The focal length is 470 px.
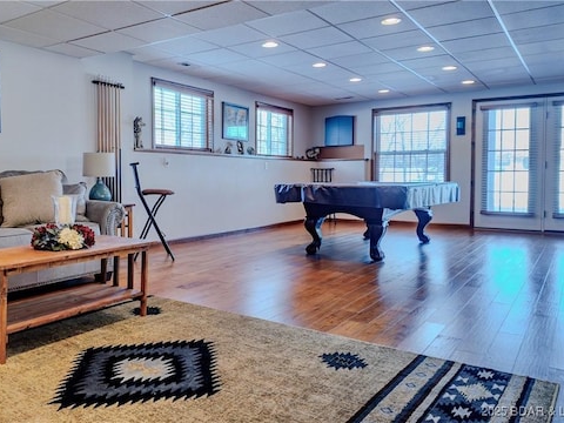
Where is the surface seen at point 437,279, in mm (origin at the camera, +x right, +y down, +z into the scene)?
(1328, 580, 4167)

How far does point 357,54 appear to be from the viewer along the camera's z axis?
5511 mm

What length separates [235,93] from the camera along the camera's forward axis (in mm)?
7454

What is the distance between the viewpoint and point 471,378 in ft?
6.95

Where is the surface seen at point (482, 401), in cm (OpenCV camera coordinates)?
(78, 74, 192)

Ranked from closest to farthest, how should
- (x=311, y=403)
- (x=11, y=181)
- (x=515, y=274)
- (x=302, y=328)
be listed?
(x=311, y=403)
(x=302, y=328)
(x=11, y=181)
(x=515, y=274)

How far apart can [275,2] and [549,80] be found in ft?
18.3

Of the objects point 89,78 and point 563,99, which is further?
point 563,99

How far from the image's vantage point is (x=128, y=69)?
17.8ft

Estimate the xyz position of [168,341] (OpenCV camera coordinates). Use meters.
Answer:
(-0.61, 0.70, 2.51)

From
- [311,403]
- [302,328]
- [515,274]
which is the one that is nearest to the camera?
[311,403]

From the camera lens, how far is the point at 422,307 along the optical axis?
10.7 ft

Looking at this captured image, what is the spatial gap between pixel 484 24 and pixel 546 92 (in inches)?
148

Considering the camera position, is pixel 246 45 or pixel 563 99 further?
pixel 563 99

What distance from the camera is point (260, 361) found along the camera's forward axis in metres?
2.27

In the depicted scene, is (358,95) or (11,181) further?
(358,95)

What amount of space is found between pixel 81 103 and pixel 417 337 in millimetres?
4032

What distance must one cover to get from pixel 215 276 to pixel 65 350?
1899mm

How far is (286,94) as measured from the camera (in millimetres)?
8153

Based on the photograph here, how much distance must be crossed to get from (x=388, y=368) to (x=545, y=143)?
267 inches

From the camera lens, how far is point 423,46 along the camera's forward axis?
521 cm

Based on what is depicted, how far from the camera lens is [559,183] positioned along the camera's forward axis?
301 inches

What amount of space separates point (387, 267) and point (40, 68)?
389 cm
